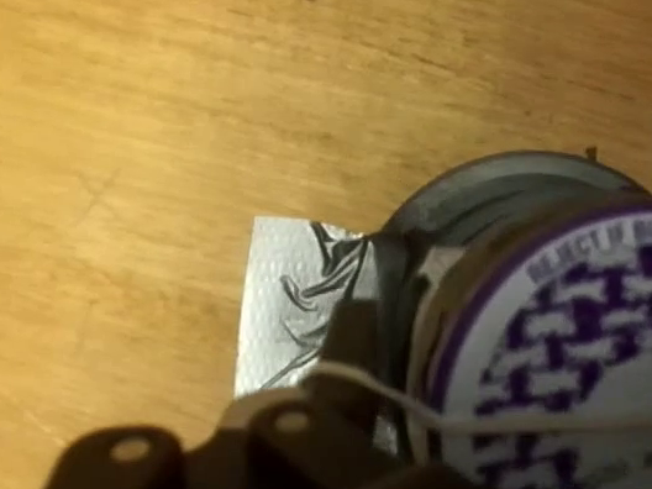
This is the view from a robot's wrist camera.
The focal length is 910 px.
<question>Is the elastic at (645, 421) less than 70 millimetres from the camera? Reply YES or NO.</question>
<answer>NO</answer>
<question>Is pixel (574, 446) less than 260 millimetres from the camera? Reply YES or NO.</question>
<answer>YES</answer>
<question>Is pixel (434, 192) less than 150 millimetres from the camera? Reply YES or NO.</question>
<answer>NO</answer>
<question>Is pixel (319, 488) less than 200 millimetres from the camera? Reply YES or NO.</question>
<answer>YES</answer>
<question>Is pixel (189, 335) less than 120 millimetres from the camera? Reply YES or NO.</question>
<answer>NO</answer>
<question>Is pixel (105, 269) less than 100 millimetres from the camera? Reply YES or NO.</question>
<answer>NO</answer>
